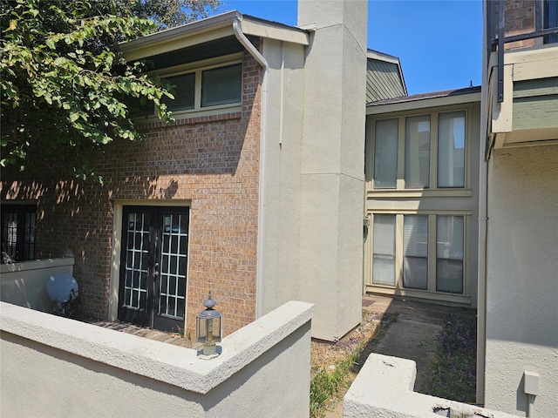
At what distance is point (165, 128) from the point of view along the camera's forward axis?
6.08 m

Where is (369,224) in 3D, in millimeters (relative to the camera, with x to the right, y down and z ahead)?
(2555, 432, 9664)

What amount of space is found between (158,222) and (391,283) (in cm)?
644

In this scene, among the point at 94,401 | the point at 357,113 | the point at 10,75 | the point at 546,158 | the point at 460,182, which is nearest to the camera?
the point at 94,401

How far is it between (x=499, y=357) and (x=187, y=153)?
508cm

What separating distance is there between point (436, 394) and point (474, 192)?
560 centimetres

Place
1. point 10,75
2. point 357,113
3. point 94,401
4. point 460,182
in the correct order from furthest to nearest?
point 460,182 → point 357,113 → point 10,75 → point 94,401

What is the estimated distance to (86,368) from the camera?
2.58 metres

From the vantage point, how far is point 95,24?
4.92 metres

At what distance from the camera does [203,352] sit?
2.23m

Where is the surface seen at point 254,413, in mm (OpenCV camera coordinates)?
(-190, 1561, 2605)

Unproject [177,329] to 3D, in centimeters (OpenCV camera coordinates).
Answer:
(-176, 210, 593)

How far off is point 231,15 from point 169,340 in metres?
5.00

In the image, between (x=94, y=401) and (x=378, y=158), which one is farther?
(x=378, y=158)

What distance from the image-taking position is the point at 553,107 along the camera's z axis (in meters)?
2.39

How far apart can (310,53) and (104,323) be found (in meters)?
6.27

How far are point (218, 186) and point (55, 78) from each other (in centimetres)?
260

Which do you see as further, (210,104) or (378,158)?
(378,158)

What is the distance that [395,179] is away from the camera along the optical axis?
9.51 m

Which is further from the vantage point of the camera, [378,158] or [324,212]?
[378,158]

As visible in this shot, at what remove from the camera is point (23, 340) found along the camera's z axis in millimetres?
3016

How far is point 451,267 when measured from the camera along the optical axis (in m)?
8.68

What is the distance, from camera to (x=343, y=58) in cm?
594
